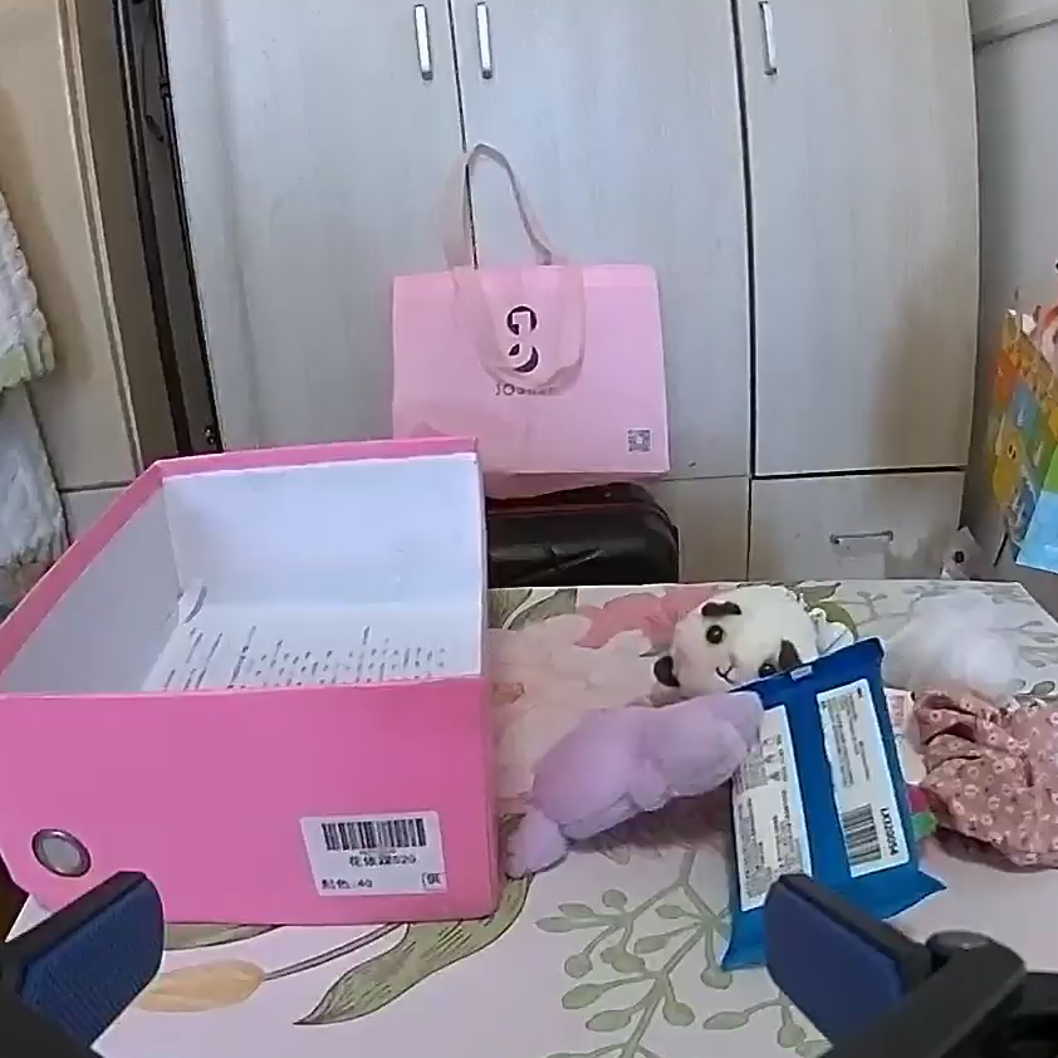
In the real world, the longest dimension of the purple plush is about 10.5 centimetres.
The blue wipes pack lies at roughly 33.2 centimetres from the camera.
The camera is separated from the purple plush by 36.3 centimetres.
